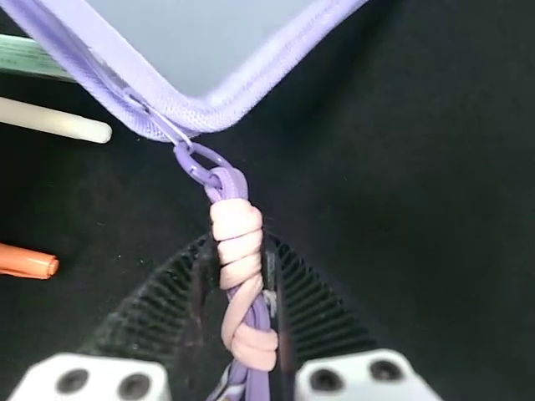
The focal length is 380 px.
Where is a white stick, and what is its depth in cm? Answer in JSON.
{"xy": [15, 113], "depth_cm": 19.5}
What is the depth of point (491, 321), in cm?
25.4
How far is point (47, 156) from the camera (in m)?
0.208
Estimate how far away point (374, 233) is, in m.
0.238
